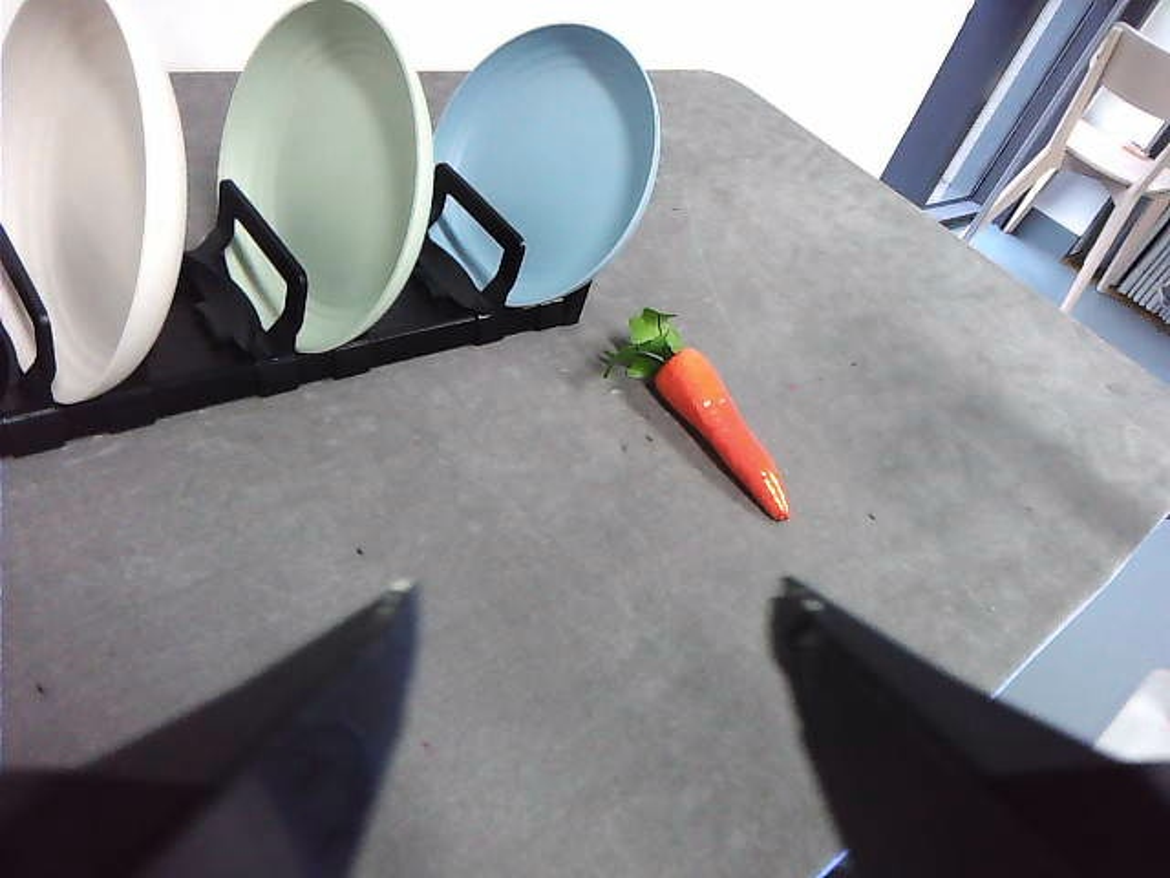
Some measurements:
Q: Which way, up or down in the image, would the carrot at (684, 375) have to slide to end up at the blue plate at (551, 127)?
A: up
Q: With the gripper camera view in mind, would the blue plate at (551, 127) be narrower than 6.7 cm? (yes/no)
A: no
